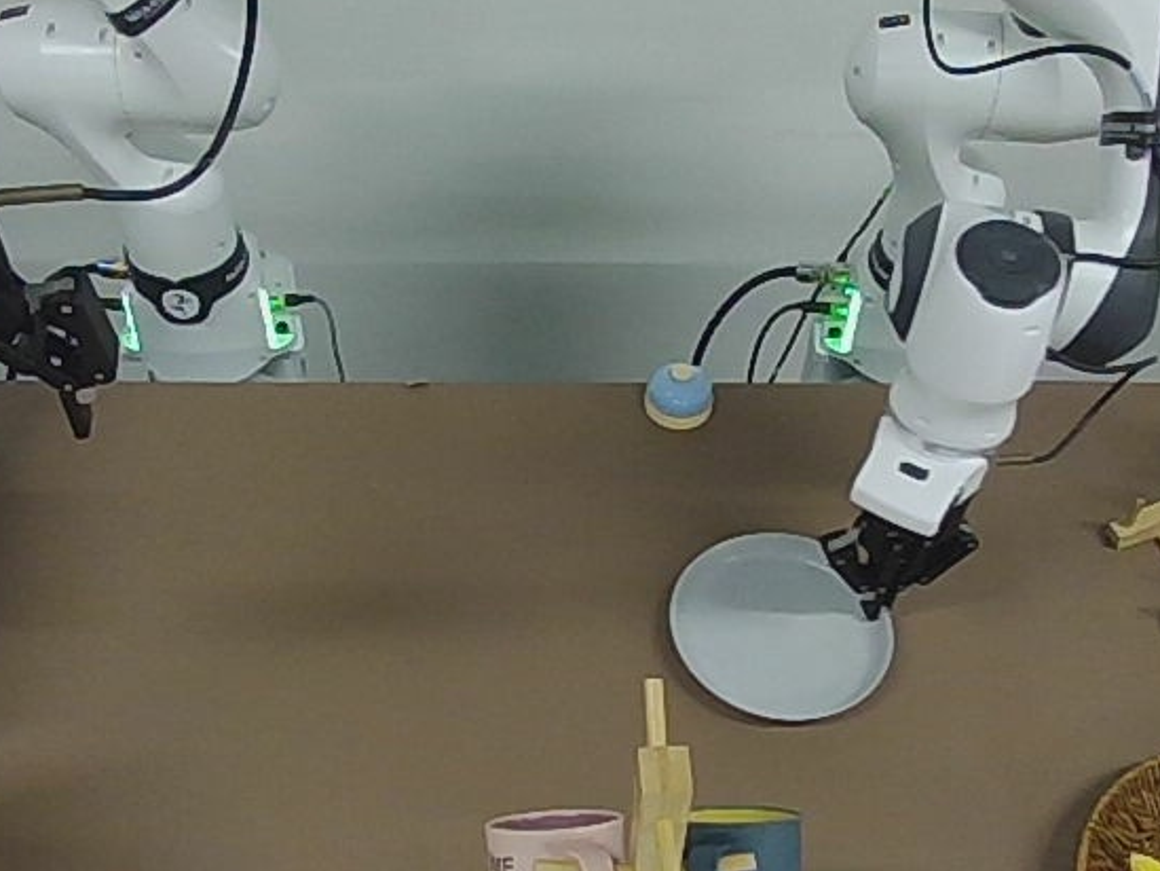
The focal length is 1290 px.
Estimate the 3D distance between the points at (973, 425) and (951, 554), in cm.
17.9
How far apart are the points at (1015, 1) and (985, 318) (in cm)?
23.8
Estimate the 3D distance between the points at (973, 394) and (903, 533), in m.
0.146
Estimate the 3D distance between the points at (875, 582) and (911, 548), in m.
0.044
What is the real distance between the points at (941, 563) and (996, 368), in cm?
23.9
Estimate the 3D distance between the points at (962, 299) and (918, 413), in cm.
9.5
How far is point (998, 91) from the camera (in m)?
1.150
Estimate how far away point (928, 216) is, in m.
0.904
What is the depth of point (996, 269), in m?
0.810
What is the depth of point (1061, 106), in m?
1.157
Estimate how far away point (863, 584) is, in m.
1.042
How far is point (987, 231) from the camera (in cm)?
82.7
